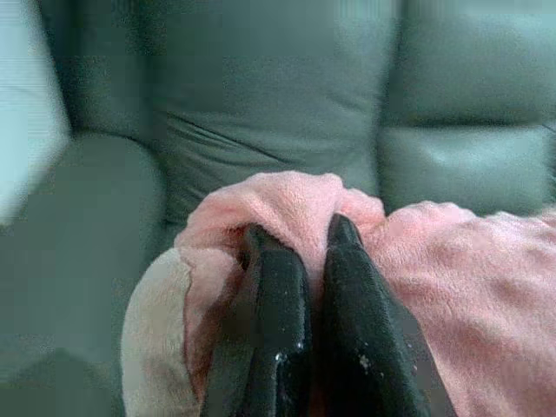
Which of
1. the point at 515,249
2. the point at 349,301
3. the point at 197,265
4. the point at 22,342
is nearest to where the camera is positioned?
the point at 349,301

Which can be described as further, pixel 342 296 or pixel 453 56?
pixel 453 56

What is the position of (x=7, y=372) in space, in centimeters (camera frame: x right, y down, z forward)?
(-27.6, 16.6, 35.5)

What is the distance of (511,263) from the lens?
102 mm

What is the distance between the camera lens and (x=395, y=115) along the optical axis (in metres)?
0.926

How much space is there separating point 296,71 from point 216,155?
0.811 ft

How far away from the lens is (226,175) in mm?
785

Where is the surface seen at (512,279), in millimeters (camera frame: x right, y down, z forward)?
(63, 20, 97)

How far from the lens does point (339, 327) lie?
62 mm

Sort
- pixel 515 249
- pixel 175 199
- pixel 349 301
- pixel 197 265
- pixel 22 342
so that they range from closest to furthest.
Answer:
pixel 349 301, pixel 197 265, pixel 515 249, pixel 22 342, pixel 175 199

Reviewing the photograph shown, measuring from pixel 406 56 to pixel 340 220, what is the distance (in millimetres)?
902

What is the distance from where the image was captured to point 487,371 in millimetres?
78

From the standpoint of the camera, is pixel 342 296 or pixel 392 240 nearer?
pixel 342 296

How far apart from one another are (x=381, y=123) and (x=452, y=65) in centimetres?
21.2

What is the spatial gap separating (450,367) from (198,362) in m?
0.056

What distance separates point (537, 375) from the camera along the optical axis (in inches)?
3.03

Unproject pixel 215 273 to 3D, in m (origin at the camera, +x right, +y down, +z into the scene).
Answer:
(-0.016, 0.016, 0.085)

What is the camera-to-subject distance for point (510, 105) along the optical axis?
36.90 inches

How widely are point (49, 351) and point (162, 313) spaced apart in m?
0.406

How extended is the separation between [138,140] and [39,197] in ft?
1.000

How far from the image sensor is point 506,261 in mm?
103

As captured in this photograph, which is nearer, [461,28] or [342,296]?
[342,296]

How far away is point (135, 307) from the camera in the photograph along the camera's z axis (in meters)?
0.087
